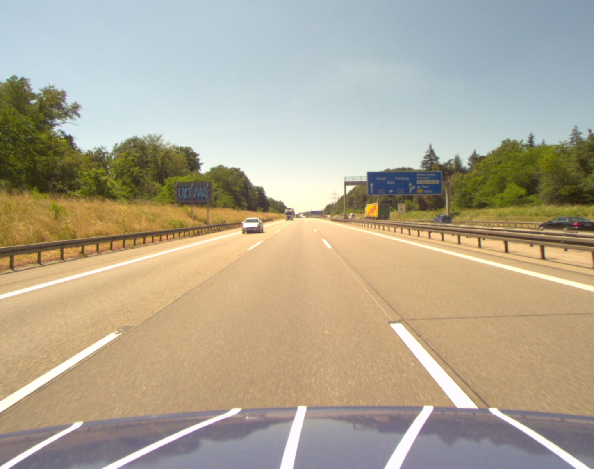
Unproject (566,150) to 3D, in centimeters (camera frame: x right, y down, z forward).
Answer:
(4906, -1537, 6663)

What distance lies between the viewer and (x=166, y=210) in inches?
1480

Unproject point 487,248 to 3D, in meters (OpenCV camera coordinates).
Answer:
(7.86, 0.54, 15.29)

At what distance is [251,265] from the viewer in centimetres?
1258

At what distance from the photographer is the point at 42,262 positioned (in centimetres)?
1452

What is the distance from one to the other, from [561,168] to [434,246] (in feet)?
162

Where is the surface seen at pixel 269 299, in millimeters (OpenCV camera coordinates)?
(-547, 1282, 7443)

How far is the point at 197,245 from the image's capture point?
22.5 metres

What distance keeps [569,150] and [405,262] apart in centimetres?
7130

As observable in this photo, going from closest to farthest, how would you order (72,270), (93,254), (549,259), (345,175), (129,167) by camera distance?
(549,259)
(72,270)
(93,254)
(345,175)
(129,167)

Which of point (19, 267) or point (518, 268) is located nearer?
point (518, 268)

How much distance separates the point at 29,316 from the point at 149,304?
2005mm

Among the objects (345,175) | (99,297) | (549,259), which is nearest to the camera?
(99,297)

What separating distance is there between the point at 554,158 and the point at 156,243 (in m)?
56.4

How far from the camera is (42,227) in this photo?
17.9 metres

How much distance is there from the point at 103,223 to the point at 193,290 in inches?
760

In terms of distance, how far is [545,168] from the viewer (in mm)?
54275

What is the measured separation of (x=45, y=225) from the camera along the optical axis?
18.4 meters

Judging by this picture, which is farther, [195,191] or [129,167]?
[129,167]

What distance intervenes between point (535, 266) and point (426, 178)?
6481cm

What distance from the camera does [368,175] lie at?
233 ft

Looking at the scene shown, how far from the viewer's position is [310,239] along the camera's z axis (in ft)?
77.5

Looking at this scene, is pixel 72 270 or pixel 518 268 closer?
pixel 518 268
